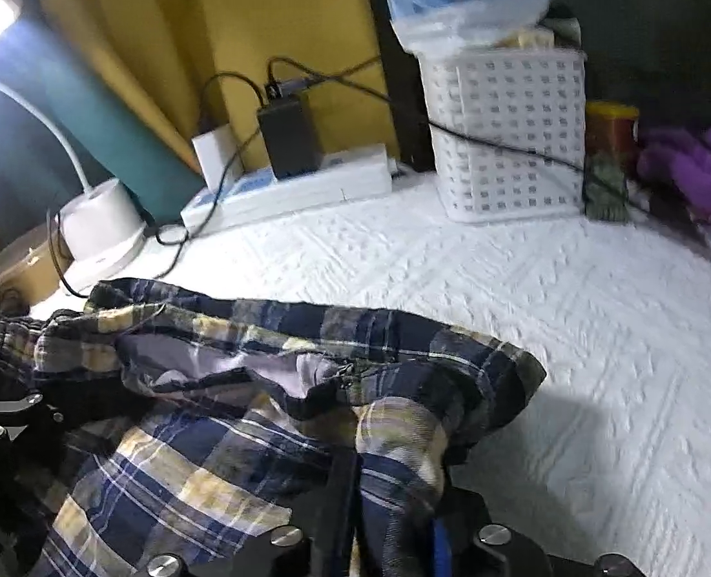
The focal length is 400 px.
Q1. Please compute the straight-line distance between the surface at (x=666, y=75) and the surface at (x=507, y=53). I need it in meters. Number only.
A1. 0.210

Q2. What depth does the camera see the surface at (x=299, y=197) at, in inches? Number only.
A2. 12.6

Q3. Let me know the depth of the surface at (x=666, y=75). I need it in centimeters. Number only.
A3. 23.9

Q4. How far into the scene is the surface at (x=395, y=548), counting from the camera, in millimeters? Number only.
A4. 71

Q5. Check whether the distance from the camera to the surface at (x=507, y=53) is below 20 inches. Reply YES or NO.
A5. YES.

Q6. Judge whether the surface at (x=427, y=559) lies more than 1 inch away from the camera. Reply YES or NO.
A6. YES.

